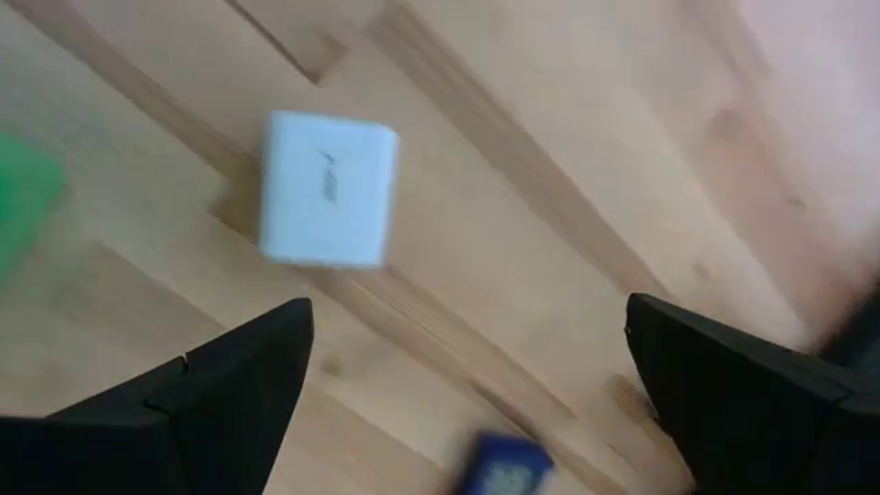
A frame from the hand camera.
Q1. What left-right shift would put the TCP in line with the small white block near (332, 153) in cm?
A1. 4.2 to the left

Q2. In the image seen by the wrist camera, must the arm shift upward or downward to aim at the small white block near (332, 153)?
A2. up

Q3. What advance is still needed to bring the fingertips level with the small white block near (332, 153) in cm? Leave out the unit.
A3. 4.0

